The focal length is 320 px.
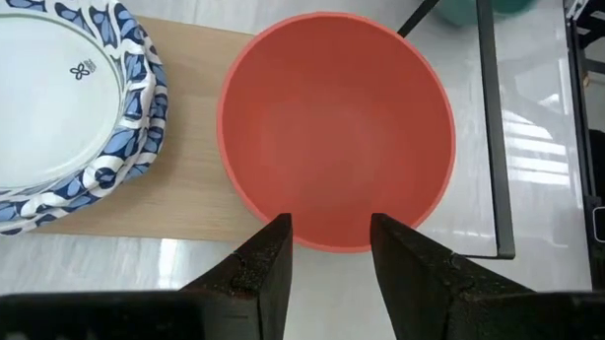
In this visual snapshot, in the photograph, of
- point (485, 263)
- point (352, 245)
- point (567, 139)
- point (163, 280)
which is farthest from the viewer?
point (567, 139)

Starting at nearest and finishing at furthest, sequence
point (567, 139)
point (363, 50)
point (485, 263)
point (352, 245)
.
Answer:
1. point (352, 245)
2. point (363, 50)
3. point (485, 263)
4. point (567, 139)

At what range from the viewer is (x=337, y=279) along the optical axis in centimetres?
31.9

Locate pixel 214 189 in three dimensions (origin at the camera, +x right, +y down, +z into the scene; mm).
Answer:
(-76, 17, 275)

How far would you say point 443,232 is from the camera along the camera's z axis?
0.359 metres

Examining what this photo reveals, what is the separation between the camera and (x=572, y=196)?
0.415 metres

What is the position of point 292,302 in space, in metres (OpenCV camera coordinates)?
(-0.010, 0.126, 0.304)

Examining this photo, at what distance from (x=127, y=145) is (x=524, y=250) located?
43.3cm

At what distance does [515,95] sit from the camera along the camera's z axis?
16.97 inches

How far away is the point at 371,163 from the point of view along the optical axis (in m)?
0.260

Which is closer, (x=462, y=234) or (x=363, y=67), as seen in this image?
(x=363, y=67)

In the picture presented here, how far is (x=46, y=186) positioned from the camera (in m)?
0.198

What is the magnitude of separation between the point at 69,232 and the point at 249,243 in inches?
9.22

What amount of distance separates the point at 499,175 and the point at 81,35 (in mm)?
304

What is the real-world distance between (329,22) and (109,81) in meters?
0.171

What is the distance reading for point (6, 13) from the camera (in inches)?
9.00

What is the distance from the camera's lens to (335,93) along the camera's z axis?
10.31 inches

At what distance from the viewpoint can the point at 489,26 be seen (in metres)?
0.197

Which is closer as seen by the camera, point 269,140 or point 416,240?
point 416,240

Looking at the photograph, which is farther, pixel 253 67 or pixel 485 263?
pixel 485 263

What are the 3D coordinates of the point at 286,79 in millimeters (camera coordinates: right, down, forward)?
(-12, -68, 241)

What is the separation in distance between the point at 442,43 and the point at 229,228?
0.361 m

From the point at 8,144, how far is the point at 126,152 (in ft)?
0.302
